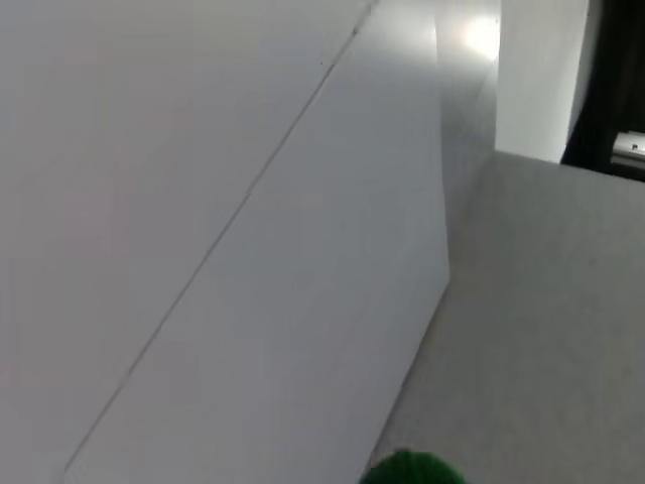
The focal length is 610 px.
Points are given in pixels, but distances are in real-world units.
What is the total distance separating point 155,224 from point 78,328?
94 millimetres

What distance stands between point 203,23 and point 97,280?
0.202 meters

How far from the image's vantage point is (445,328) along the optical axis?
1297mm

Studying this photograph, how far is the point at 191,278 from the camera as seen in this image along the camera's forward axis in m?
0.523

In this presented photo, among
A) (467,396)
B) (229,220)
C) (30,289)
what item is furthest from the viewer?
(467,396)

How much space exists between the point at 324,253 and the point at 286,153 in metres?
0.158

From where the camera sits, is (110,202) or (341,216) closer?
(110,202)

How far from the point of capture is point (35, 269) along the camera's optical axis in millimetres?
392

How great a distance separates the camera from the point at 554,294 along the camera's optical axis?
4.395 feet

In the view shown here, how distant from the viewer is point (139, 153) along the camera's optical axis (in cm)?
43.7

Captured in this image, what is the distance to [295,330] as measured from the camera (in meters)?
0.702

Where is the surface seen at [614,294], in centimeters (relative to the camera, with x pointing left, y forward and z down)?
(-64.5, 134.1, 10.9)

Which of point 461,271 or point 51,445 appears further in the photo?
point 461,271

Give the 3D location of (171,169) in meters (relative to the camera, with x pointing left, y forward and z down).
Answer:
(0.109, 0.468, -0.057)

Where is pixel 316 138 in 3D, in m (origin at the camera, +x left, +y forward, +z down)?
(-0.001, 0.627, -0.109)

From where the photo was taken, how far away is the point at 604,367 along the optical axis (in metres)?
1.247

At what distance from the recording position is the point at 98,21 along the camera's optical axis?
381 mm

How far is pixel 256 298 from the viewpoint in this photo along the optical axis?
0.610m

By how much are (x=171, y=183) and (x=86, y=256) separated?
0.287 feet

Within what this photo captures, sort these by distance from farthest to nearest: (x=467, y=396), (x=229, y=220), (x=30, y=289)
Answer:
(x=467, y=396) > (x=229, y=220) > (x=30, y=289)

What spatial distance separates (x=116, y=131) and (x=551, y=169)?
1.328 metres

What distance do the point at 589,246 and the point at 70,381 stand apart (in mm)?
1256

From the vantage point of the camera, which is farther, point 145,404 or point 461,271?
point 461,271
